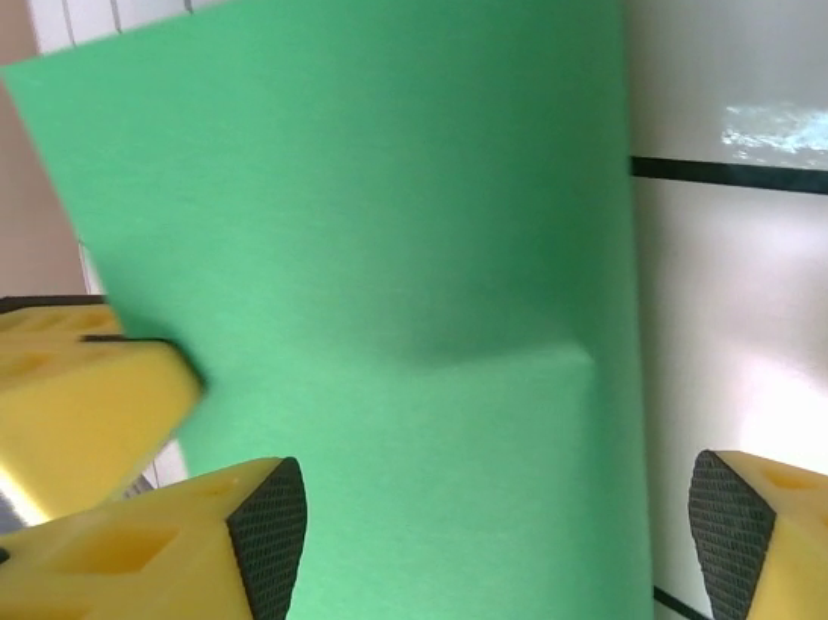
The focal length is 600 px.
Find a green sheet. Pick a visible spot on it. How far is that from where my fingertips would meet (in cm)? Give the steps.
Where the fingertips would meet: pixel (497, 485), depth ≈ 9.3 cm
Green sheet: pixel (344, 182), depth ≈ 10.6 cm
Forward = object depth - fingertip depth = 10.6 - 9.3 = 1.3 cm
Right of the fingertips ≈ -2.7 cm
Down from the fingertips ≈ -4.9 cm
Distance = √(forward² + right² + down²) = √(1.3² + (-2.7)² + (-4.9)²) = 5.7 cm
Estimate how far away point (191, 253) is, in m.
0.115
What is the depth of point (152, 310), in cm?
12.2
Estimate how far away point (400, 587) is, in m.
0.137
